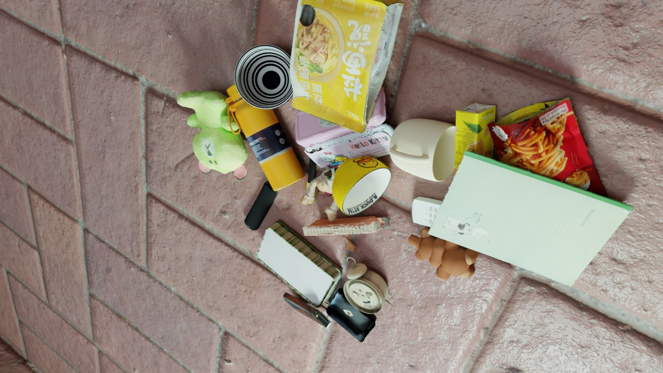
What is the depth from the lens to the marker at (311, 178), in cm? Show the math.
Edges: (314, 162), (311, 197)
Physical size across the view ≈ 7.5 cm
Size in pixels = sqrt((314 - 311)^2 + (197 - 162)^2) = 35 px
Focal length ≈ 480 px
Distance from the camera = focal length * physical size / size in pixels = 480 * 7.5 / 35 = 102.9 cm
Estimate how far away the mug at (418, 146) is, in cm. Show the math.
Edges: (389, 150), (454, 150)
Physical size across the view ≈ 10.9 cm
Size in pixels = 454 - 389 = 65 px
Distance from the camera = focal length * physical size / size in pixels = 480 * 10.9 / 65 = 80.5 cm
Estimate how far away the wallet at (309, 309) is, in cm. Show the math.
Edges: (283, 295), (329, 323)
Physical size across the view ≈ 13.0 cm
Size in pixels = sqrt((329 - 283)^2 + (323 - 295)^2) = 54 px
Distance from the camera = focal length * physical size / size in pixels = 480 * 13.0 / 54 = 115.6 cm
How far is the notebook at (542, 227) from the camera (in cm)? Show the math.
Edges: (447, 189), (602, 247)
Physical size across the view ≈ 26.4 cm
Size in pixels = sqrt((602 - 447)^2 + (247 - 189)^2) = 165 px
Distance from the camera = focal length * physical size / size in pixels = 480 * 26.4 / 165 = 76.8 cm
